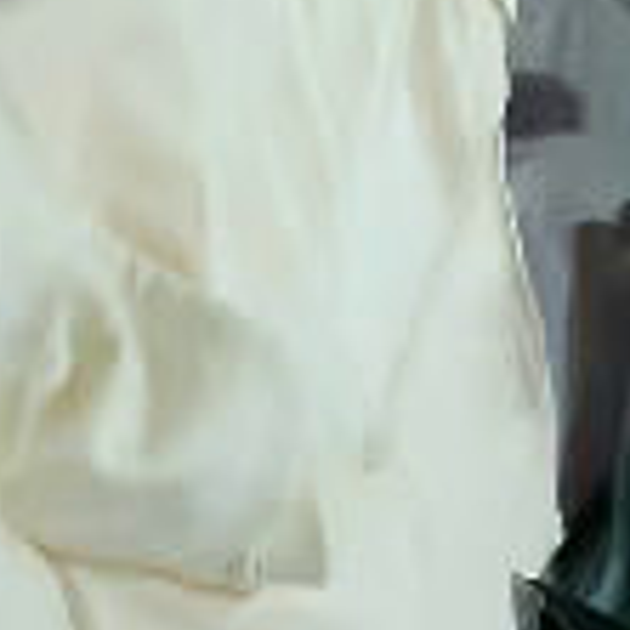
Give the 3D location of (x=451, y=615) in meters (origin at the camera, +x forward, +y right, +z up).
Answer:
(0.624, 0.063, -0.138)

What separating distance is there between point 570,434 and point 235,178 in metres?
0.477

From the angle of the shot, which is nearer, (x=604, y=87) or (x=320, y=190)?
(x=320, y=190)

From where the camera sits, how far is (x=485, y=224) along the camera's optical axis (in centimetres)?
63.5

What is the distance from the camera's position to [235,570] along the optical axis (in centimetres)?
42.9

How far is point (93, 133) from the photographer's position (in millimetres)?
368

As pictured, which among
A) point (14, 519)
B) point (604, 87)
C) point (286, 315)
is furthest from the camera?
point (604, 87)

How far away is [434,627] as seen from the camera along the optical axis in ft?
1.985

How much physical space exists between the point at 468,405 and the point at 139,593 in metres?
0.270

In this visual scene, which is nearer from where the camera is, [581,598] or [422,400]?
[422,400]

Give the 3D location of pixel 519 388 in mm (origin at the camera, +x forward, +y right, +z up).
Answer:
(693, 103, -37)

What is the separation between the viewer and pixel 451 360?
613 mm

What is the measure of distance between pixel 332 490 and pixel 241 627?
73 mm

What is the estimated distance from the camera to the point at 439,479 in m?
0.608

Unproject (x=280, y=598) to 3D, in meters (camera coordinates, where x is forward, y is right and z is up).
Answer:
(0.469, -0.012, -0.099)

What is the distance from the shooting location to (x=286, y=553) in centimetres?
45.8

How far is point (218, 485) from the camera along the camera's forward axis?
15.72 inches

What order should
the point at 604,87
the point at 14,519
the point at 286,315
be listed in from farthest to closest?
the point at 604,87 → the point at 286,315 → the point at 14,519

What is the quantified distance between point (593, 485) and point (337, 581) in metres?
0.431

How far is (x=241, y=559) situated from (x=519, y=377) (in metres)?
0.296

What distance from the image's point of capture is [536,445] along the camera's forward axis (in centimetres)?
72.3

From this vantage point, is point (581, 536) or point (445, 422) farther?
point (581, 536)

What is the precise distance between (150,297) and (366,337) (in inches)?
6.43
